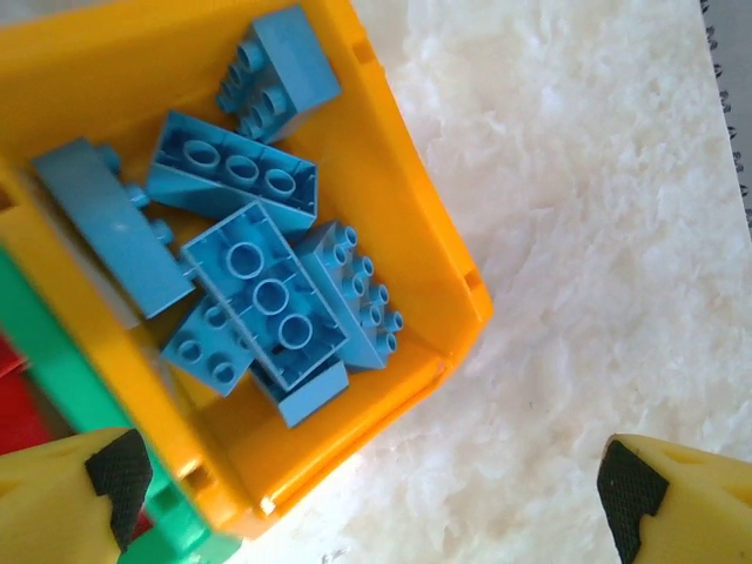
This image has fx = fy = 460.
<question>left or right of the jaws: the blue brick at (243,261)
Tell me briefly.</question>
<answer>It's left for the blue brick at (243,261).</answer>
<question>how far do I still have to push forward to be even with the blue lego at (76,170)
No need to be exact. Tell me briefly.</question>
<answer>The blue lego at (76,170) is 3 inches ahead.</answer>
<question>how do i move the hand so it points straight at the orange bin at (100,73), left/right and up/down
No need to be exact. Tell me briefly.</question>
<answer>Just 3 inches left and 3 inches up.</answer>
<question>How should I move, left or right, to get my gripper in line with the blue lego at (76,170)? Tell me briefly.</question>
<answer>Left, no doubt.</answer>
